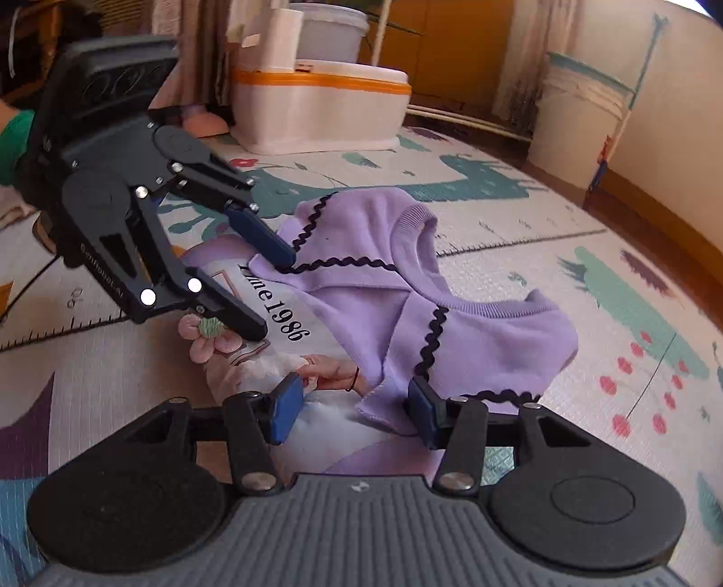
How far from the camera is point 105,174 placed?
0.133 meters

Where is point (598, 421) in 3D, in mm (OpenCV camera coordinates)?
(201, 98, 212)

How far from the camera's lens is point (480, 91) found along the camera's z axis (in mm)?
1394

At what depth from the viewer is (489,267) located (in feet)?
1.196

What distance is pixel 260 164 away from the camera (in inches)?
20.93

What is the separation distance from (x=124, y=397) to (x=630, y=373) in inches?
17.66

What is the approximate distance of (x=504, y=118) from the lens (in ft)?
4.188

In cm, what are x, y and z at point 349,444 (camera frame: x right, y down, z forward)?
(-0.3, 5.5, 12.4)

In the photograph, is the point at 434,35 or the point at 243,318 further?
the point at 434,35

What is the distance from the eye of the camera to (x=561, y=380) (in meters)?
0.244

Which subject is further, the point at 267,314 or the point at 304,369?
the point at 267,314

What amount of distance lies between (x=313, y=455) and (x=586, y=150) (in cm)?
125.9

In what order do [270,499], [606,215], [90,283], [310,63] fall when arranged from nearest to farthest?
[270,499]
[90,283]
[310,63]
[606,215]

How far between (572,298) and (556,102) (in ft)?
3.139

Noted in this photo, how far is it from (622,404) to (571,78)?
1.098m

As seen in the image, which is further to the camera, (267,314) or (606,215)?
(606,215)

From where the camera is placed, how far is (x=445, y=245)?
385 millimetres

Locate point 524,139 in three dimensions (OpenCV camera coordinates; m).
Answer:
(0.703, -0.688, 1.161)

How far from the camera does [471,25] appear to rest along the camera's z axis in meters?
1.108

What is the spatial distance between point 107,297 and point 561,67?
1.324m

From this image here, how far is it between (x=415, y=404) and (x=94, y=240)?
15.3 centimetres

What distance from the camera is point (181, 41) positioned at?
18.71 inches

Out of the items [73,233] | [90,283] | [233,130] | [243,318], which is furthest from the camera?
[233,130]
